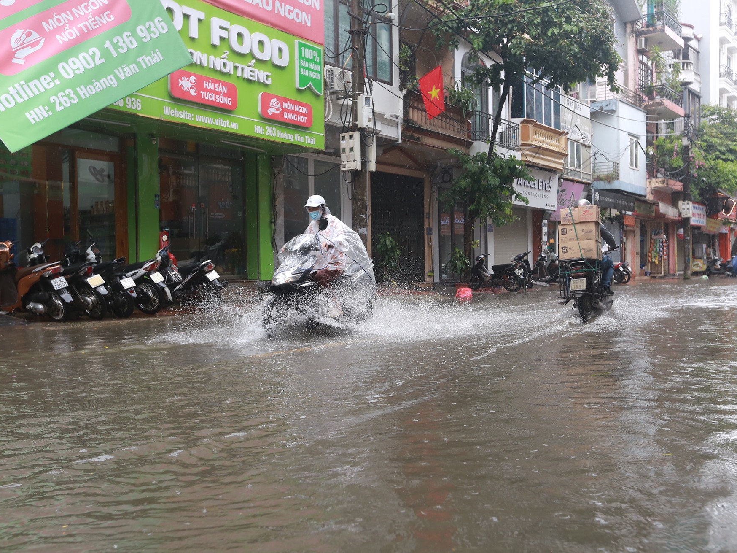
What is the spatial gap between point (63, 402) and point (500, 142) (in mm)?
21608

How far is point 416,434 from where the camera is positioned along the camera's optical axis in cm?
402

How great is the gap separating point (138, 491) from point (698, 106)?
5155 centimetres

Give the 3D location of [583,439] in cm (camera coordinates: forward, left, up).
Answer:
(387, -113, -85)

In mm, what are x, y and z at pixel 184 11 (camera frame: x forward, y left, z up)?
(13521, 3352, 4842)

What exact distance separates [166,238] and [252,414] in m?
9.79

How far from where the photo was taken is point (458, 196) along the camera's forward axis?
72.1 feet

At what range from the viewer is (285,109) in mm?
15445

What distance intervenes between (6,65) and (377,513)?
10218mm

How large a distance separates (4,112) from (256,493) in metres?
9.22

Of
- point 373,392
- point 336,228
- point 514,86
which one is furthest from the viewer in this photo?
point 514,86

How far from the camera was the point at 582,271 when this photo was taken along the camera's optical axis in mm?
11229

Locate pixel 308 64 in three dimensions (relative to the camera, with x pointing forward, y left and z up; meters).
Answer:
(16.16, 1.30, 4.63)

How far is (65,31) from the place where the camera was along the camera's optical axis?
37.0ft

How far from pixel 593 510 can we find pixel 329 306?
638cm

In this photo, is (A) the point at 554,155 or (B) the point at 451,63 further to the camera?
(A) the point at 554,155

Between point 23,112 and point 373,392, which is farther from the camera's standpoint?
point 23,112

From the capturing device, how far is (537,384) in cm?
553

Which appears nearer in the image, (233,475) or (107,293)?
(233,475)

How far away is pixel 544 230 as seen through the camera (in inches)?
1193

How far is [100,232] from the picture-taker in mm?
14052

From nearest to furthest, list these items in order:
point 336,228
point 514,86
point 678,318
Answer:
point 336,228 → point 678,318 → point 514,86

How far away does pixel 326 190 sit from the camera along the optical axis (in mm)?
19176
